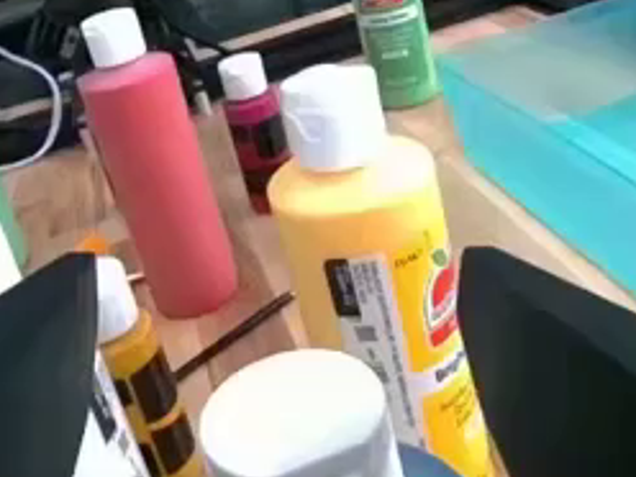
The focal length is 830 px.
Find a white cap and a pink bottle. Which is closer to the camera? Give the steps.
White cap: at (296, 439), depth ≈ 12.5 cm
Pink bottle: at (142, 132), depth ≈ 40.2 cm
Comparison: 12.5 < 40.2
Answer: white cap
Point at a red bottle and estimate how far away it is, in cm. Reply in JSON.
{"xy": [252, 96], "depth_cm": 50.1}
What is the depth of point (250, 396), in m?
0.136
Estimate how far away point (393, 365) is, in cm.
24.0
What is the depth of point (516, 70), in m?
0.528
